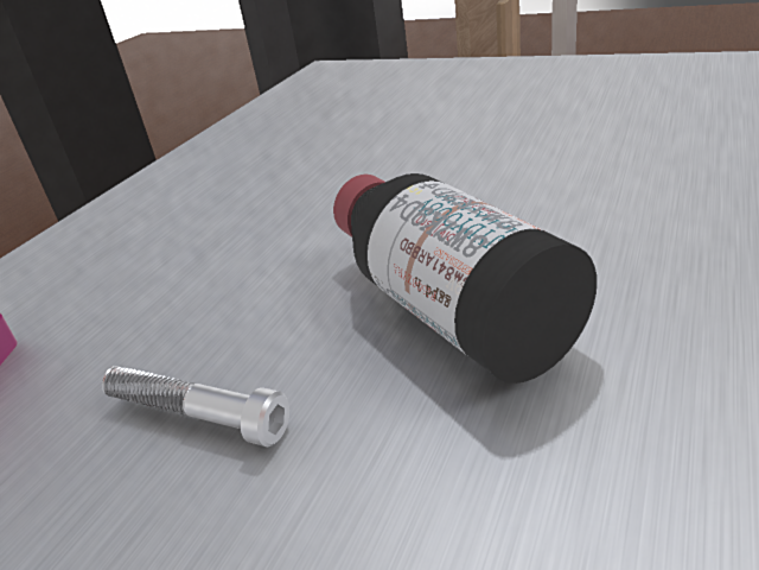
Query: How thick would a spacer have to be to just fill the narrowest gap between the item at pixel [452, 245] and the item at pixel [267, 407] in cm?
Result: 6
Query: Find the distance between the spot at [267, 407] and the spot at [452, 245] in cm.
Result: 8
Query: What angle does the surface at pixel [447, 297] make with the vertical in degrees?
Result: 21
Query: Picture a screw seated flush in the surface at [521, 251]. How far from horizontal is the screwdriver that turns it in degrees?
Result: 80
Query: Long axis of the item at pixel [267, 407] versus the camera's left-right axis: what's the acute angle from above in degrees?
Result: 23
